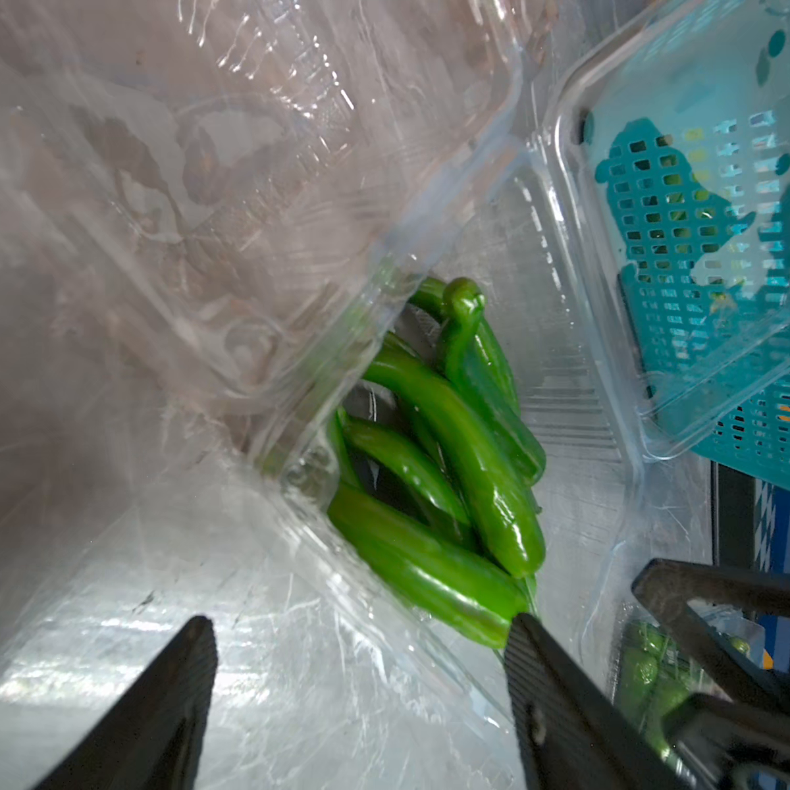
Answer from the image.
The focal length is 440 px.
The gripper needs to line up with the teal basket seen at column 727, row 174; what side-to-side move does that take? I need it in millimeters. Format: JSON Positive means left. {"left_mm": -183}
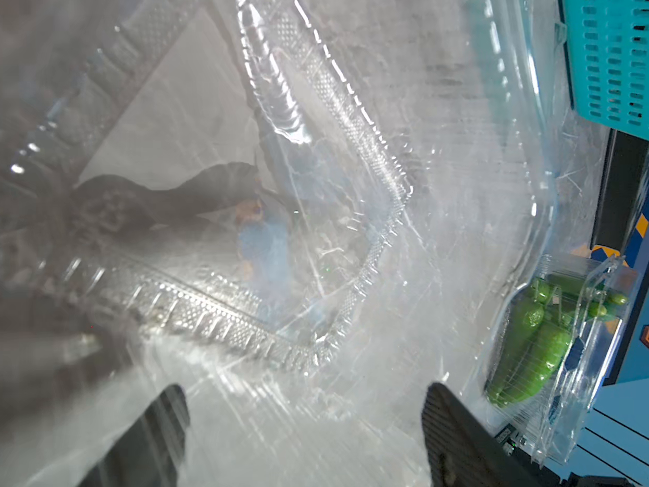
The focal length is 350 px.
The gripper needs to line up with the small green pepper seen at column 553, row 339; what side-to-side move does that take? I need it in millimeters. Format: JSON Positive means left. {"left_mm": -213}
